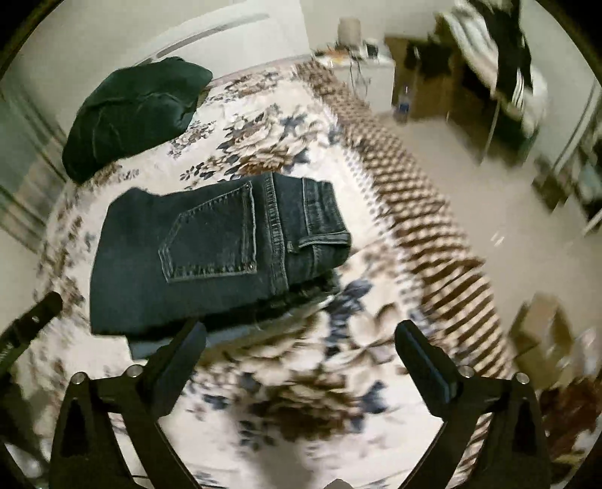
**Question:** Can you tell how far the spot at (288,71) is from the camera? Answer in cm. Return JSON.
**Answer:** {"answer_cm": 92.5}

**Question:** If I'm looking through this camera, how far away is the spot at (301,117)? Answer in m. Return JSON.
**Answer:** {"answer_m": 0.655}

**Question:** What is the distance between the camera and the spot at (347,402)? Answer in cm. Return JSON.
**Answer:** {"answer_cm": 32.2}

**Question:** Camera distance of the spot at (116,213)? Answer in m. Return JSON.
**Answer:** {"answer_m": 0.260}

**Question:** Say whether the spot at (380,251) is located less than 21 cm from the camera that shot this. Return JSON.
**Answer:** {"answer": false}

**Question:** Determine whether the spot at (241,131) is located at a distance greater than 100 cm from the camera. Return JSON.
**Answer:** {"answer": false}

